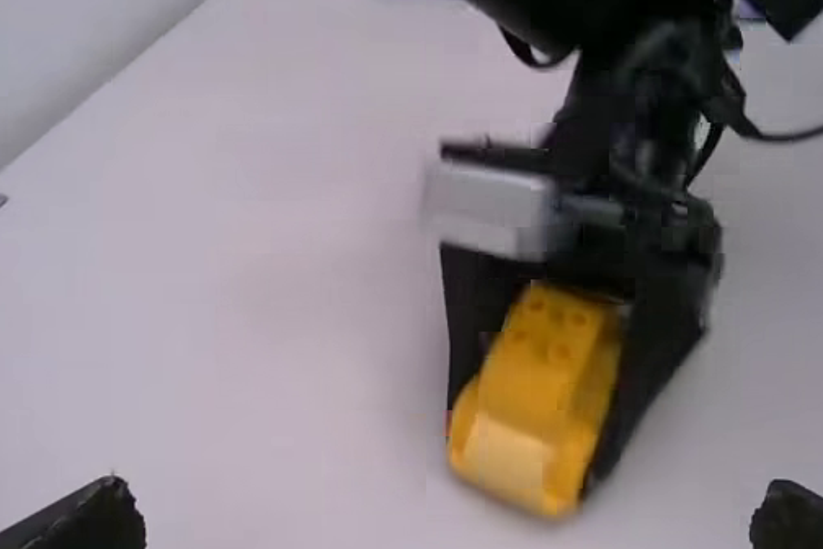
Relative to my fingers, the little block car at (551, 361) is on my right.
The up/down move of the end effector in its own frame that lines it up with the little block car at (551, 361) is 2.3 inches down.
